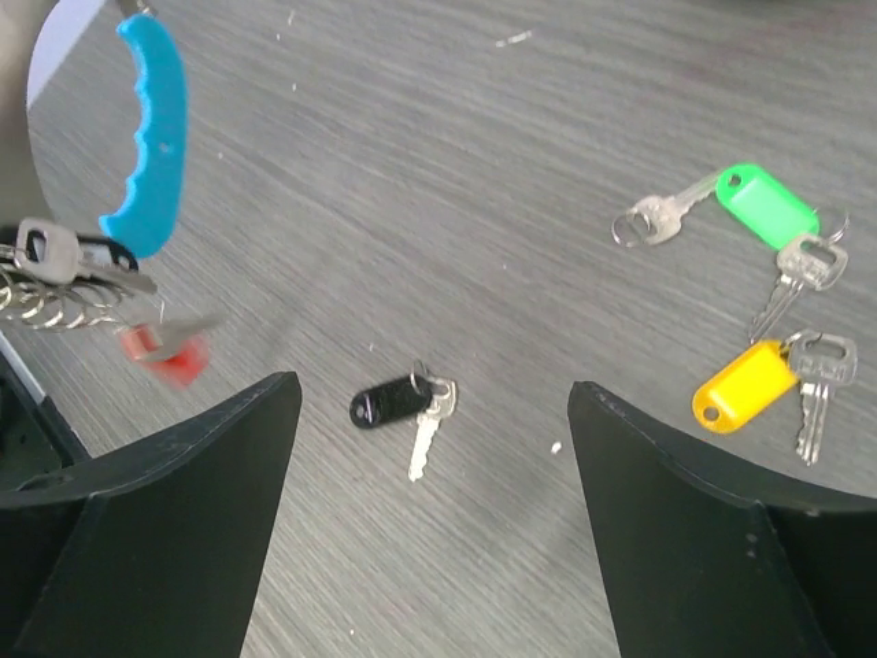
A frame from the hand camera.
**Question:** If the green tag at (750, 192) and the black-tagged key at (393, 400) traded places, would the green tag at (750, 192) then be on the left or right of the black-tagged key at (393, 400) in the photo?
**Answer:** left

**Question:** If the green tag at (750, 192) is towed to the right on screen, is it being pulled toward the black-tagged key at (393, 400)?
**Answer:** no

